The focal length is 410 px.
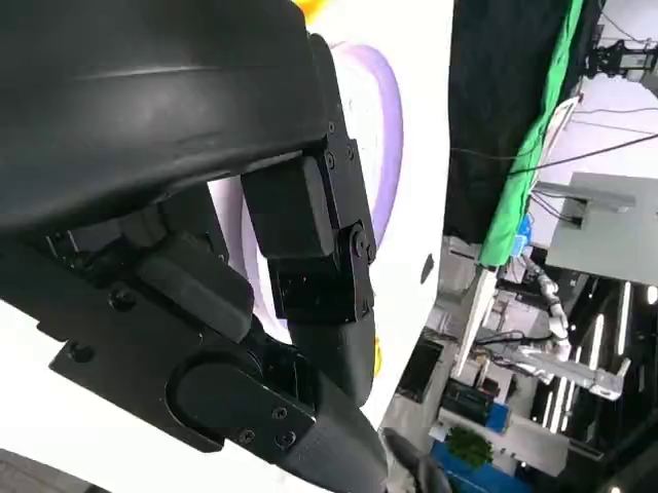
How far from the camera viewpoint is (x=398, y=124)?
35.8 centimetres

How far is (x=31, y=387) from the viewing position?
0.153 m

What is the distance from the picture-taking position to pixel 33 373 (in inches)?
5.99

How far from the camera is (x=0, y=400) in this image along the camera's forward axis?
0.144 meters

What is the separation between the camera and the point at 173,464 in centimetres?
25.1

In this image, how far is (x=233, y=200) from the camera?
215 mm

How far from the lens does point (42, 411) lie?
0.160m
